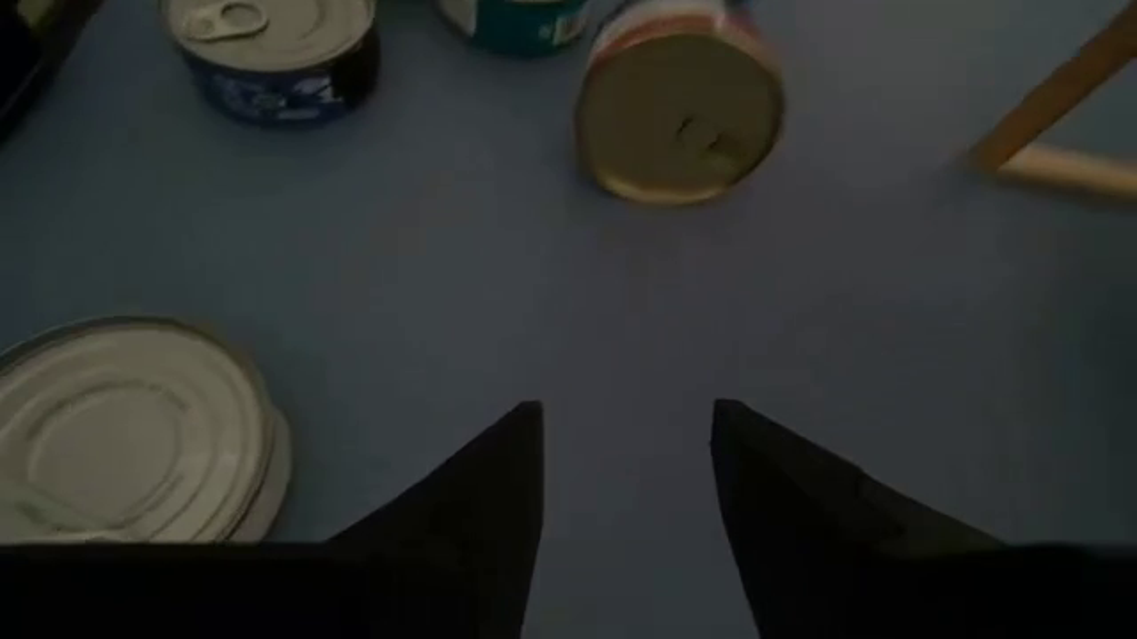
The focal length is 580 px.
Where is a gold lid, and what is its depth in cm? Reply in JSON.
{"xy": [681, 105], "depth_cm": 23.5}
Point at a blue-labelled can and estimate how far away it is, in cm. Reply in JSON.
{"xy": [281, 54], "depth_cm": 23.5}
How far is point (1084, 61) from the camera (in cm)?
28.0
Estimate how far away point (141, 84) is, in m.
0.253
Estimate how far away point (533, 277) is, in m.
0.246
